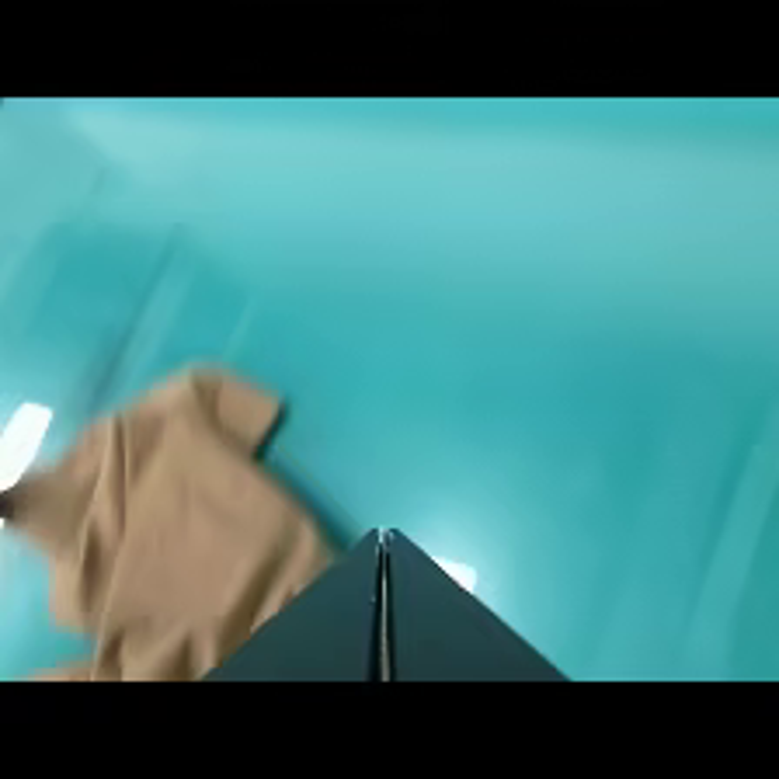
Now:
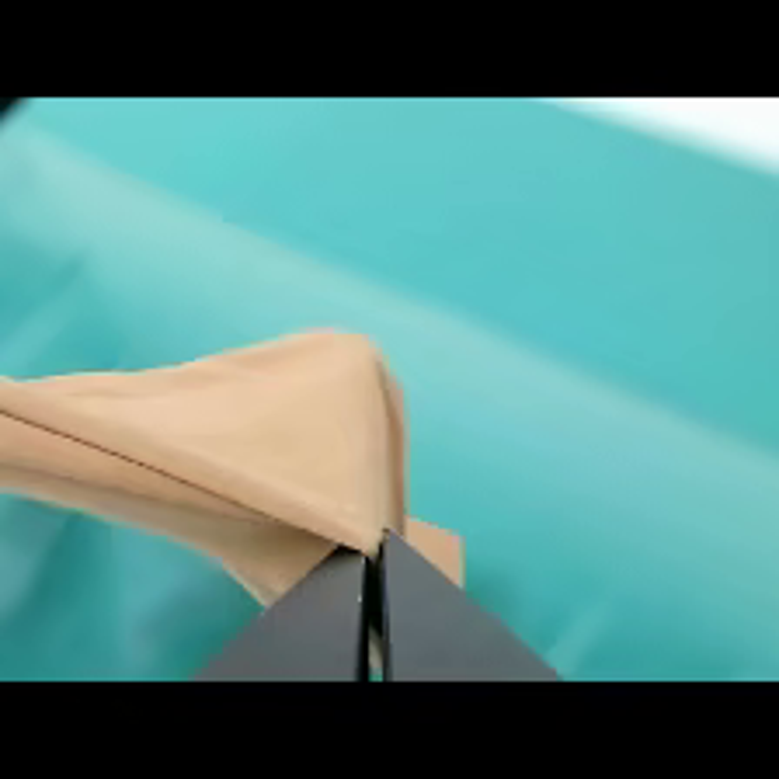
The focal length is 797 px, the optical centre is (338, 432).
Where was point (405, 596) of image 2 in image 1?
on the gripper
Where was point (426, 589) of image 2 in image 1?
on the gripper
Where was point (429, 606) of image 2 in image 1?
on the gripper
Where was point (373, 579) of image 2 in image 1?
on the gripper
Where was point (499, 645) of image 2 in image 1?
on the gripper
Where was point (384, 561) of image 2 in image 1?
on the gripper
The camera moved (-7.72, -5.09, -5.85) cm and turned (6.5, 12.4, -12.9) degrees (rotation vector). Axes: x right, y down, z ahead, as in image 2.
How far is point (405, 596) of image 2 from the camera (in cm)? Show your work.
Same point in image 1: it moves with the camera, so can't triangulate
Depth ≈ 13.6 cm
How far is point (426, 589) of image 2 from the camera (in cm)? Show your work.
Same point in image 1: it moves with the camera, so can't triangulate
Depth ≈ 13.6 cm
